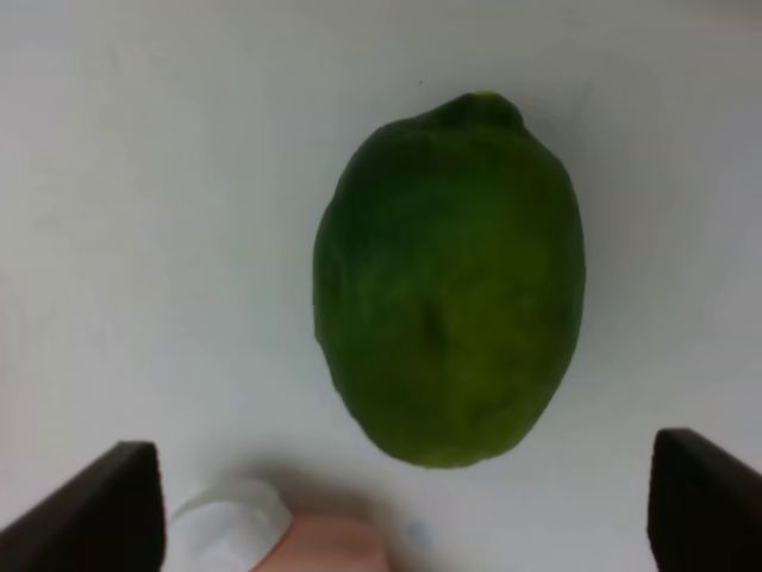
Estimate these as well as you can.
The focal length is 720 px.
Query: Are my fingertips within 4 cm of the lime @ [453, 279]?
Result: no
